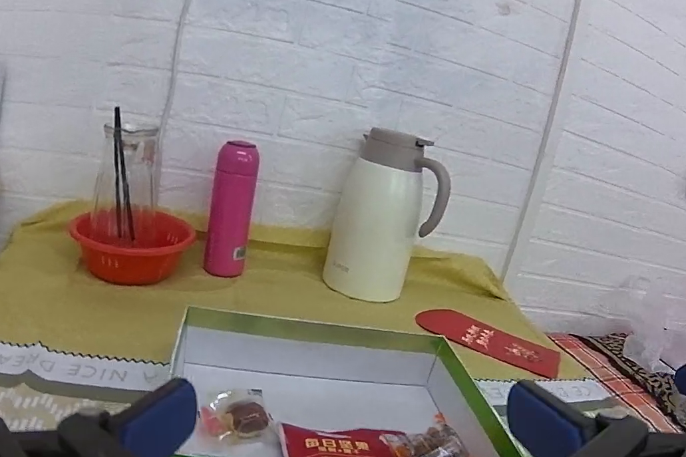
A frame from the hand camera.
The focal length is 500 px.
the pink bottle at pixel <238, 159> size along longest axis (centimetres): 20.0
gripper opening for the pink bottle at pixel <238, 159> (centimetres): 6.2
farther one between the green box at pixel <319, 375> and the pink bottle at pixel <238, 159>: pink bottle
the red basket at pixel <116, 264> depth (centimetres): 58.7
